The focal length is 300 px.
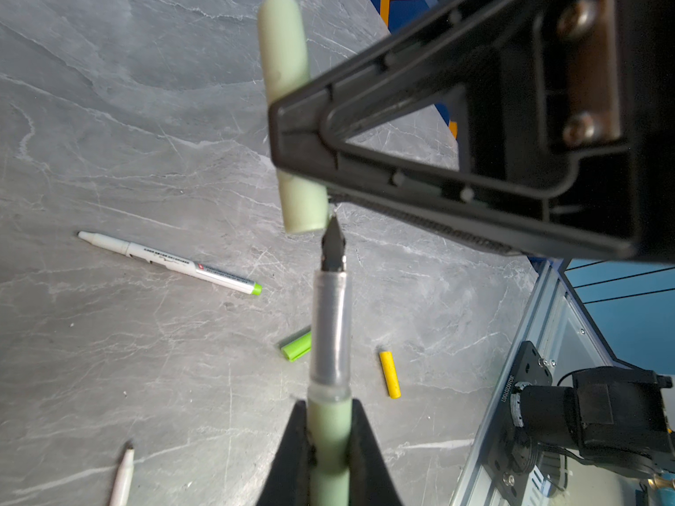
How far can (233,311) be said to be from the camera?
240 millimetres

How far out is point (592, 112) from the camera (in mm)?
62

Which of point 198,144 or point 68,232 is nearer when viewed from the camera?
point 68,232

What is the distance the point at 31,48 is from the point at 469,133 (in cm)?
31.4

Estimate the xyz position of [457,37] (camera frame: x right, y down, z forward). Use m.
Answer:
(0.027, -0.045, 0.066)

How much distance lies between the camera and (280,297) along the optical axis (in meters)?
0.27

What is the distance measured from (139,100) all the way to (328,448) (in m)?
0.29

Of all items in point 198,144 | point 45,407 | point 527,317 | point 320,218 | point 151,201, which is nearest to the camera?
point 320,218

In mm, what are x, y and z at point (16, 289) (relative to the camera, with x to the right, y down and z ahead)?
(-194, 20, 173)

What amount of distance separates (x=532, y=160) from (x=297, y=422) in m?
0.08

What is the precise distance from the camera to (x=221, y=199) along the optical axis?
0.26 meters

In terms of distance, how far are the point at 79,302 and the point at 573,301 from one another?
2.489 feet

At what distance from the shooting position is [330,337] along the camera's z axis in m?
0.07

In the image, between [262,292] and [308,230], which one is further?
[262,292]

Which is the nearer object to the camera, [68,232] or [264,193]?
[68,232]

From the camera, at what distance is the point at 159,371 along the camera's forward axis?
202mm

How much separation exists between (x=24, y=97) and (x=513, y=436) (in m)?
0.57

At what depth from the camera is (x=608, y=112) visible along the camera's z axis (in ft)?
0.19

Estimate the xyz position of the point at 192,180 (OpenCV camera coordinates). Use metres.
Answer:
(-0.125, -0.059, 0.251)

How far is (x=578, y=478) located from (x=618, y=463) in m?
0.21

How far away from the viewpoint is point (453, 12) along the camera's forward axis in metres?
0.06

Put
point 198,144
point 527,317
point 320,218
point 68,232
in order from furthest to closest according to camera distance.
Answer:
point 527,317 > point 198,144 > point 68,232 > point 320,218

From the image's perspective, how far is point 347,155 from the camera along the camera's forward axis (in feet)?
0.23
